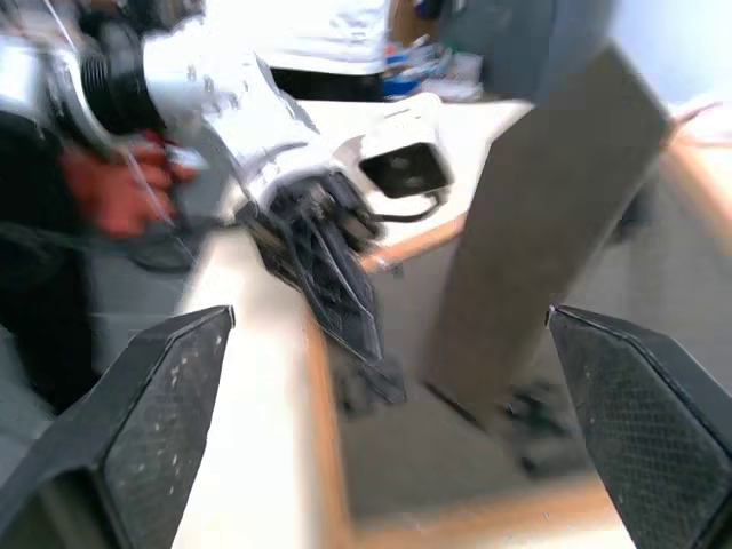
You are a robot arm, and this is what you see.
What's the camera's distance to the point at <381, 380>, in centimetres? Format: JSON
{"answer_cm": 24.5}
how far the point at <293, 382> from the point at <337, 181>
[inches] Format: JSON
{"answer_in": 4.4}
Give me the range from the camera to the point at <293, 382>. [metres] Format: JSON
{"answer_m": 0.251}
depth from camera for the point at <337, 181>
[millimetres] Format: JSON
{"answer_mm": 227}
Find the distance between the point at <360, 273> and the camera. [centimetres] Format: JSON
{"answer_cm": 21.0}
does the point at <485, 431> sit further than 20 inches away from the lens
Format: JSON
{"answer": false}
